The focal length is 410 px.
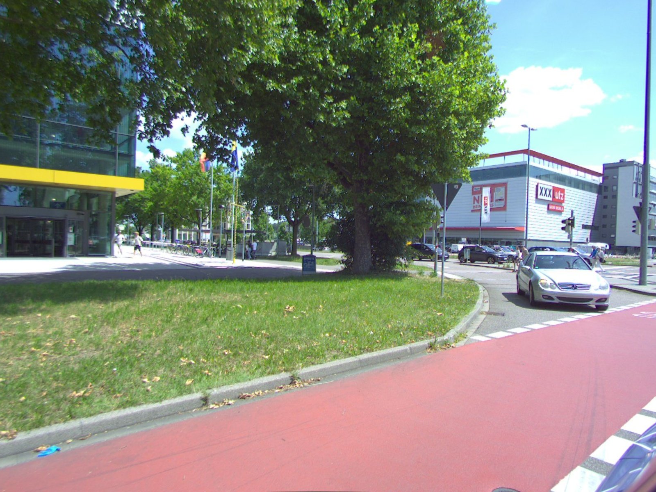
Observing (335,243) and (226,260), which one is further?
(226,260)

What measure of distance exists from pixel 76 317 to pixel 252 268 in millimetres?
17549

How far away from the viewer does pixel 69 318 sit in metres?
6.12

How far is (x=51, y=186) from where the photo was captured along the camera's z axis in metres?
25.7

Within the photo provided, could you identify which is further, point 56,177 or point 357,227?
point 56,177

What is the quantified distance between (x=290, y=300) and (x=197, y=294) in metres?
2.45

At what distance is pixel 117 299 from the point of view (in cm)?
786

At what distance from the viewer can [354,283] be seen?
11526 mm

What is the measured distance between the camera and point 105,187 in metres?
25.9

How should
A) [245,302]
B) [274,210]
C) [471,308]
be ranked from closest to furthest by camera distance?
[245,302] < [471,308] < [274,210]

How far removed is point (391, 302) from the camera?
8.85 metres

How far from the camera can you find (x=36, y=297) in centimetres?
795

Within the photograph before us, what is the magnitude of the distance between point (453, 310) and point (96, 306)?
6813 mm

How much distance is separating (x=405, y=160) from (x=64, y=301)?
10.8 metres

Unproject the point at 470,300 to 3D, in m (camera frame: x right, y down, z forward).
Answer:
(3.47, 1.28, 9.96)

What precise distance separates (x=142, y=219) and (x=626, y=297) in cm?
7545

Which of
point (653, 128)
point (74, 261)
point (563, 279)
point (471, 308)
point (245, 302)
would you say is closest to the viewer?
point (245, 302)

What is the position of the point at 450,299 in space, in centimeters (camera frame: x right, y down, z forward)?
(297, 125, 992)

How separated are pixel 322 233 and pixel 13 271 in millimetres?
13826

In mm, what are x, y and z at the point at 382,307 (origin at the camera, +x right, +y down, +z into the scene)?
(1109, 1196, 8329)

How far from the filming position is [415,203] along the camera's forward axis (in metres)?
15.9

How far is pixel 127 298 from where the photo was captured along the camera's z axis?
26.6ft

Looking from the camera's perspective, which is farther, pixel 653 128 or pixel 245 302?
pixel 653 128
